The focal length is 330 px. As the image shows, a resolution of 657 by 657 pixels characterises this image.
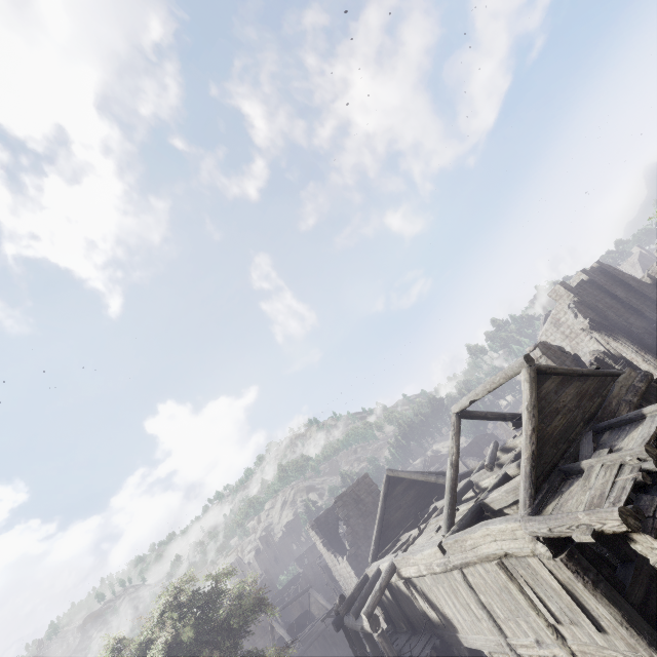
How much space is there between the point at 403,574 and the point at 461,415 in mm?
7339

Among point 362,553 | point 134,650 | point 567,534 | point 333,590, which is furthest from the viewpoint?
point 333,590

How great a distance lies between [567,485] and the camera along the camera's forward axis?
8.70 m

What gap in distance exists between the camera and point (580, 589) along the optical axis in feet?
24.7

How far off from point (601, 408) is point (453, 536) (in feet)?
22.1

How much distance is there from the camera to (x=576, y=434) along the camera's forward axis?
33.9 feet

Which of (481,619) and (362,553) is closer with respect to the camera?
(481,619)

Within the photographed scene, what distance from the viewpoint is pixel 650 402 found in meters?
11.7

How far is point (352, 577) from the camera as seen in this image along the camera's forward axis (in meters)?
26.5

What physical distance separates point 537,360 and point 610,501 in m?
11.4

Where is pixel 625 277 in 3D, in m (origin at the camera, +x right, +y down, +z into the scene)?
(29.09, -4.97, 32.16)

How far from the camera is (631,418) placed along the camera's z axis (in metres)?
9.42

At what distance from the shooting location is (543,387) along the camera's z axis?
11.2 meters

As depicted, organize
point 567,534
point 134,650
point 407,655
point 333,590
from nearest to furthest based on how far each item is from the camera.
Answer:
point 567,534, point 407,655, point 134,650, point 333,590

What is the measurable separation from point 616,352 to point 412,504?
16.7 metres

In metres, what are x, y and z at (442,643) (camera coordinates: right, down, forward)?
(4.66, 12.81, 13.38)

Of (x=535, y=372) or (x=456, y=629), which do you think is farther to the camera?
(x=456, y=629)

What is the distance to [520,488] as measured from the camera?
8953 mm

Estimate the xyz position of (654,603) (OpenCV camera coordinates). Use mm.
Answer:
(7286, 6139, 7344)

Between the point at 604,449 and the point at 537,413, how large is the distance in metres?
1.82

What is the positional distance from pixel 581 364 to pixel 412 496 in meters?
12.9

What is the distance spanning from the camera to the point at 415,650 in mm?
14062

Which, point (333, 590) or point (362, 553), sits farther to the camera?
point (333, 590)
